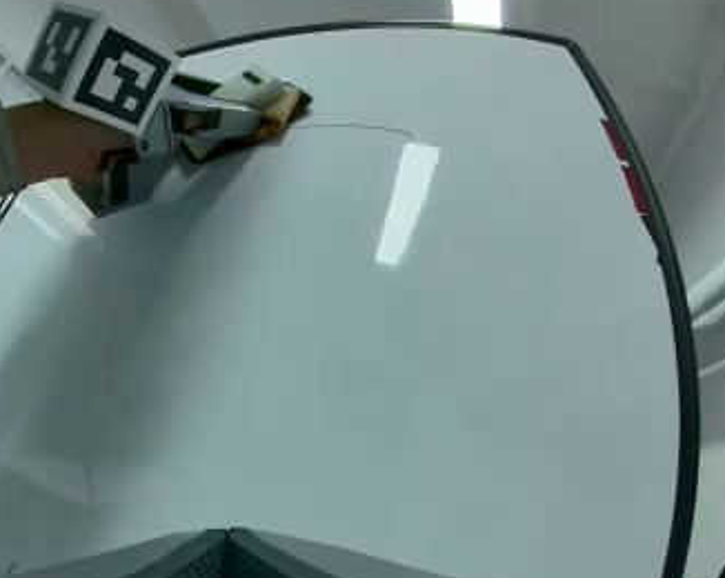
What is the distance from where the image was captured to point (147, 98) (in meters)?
0.192

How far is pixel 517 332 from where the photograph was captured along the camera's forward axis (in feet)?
0.755

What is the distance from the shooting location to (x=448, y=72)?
0.368m

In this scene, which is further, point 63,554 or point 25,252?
point 25,252

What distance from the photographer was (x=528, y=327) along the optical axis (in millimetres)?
232

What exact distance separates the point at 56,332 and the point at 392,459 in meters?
0.306

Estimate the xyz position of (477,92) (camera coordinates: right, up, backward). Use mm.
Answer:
(126, 202, -350)

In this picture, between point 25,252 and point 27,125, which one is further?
point 25,252

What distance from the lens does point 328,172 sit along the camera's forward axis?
293mm

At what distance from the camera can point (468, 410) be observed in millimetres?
206

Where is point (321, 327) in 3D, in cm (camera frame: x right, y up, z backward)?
(-2.7, -2.6, -22.7)

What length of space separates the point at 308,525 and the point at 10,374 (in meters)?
0.319

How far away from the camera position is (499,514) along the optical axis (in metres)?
0.178

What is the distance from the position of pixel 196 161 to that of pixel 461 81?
28.9cm

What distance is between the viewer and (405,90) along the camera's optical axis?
0.349 meters

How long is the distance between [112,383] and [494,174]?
35.6cm

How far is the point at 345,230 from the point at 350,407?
0.436ft

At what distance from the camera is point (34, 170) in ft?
0.569

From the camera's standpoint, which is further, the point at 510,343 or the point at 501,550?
the point at 510,343

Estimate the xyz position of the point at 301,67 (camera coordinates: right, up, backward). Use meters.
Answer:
(-0.055, 0.265, -0.377)

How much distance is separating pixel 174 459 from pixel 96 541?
0.096 m
